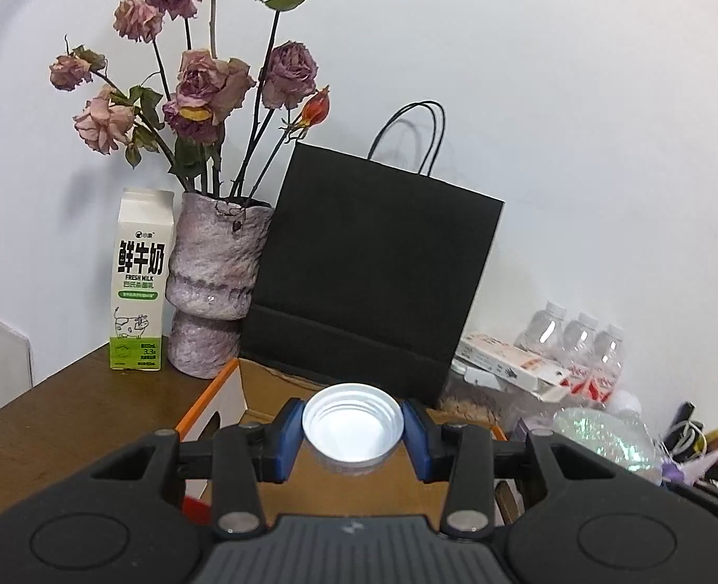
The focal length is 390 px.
Which of the white cap at [352, 429] and the black paper bag at [372, 288] is at the greater distance from the camera?
[1] the black paper bag
[2] the white cap
[1] the black paper bag
Depth estimate for the pink vase at [218, 288], please.
[1] 13.4 centimeters
[2] 45.3 centimeters
[3] 24.6 centimeters
[2] 45.3 centimeters
I want the depth gap: how far behind pixel [220, 493] is pixel [287, 362]?
[1] 86.1 centimeters
[2] 40.4 centimeters
[2] 40.4 centimeters
Can you estimate how far the white cap at [352, 429] is from the milk carton at [140, 282]?
[1] 102.8 centimeters
[2] 63.8 centimeters
[3] 39.6 centimeters
[3] 39.6 centimeters
